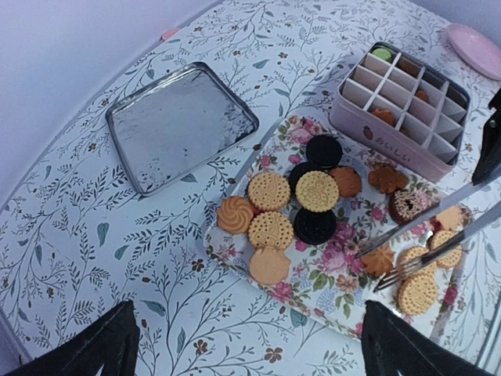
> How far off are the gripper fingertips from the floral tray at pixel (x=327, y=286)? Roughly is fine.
193 mm
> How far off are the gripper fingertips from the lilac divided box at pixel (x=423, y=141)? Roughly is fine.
314 mm
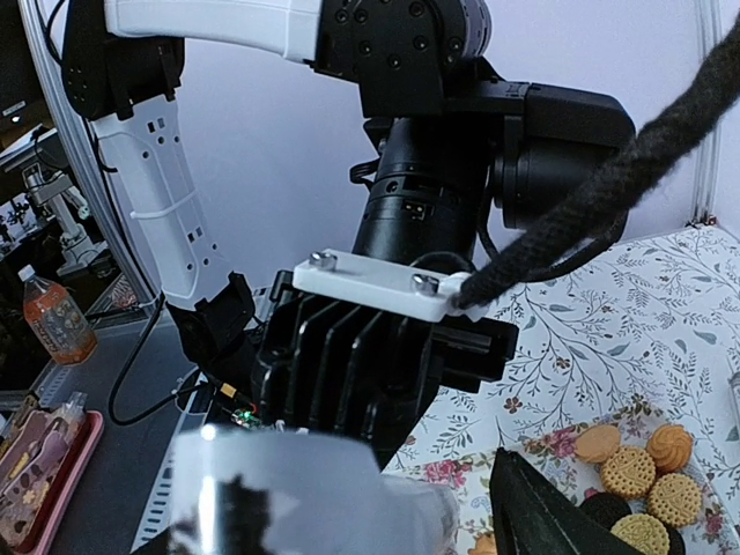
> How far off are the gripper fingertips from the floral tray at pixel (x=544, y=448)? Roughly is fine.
265 mm
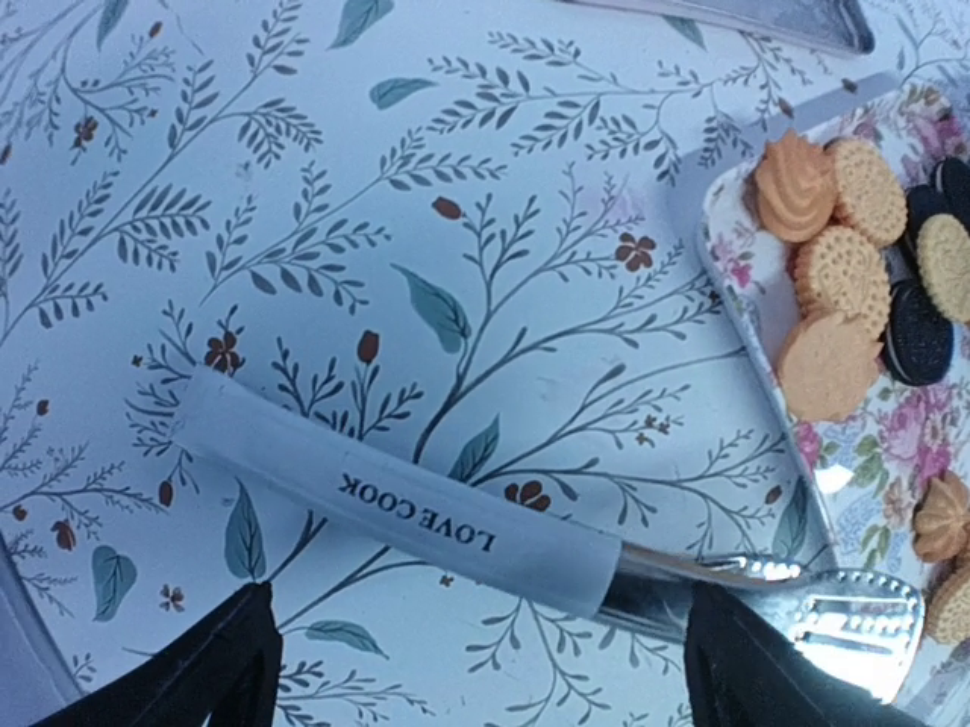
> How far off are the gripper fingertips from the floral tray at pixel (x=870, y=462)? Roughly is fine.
175 mm
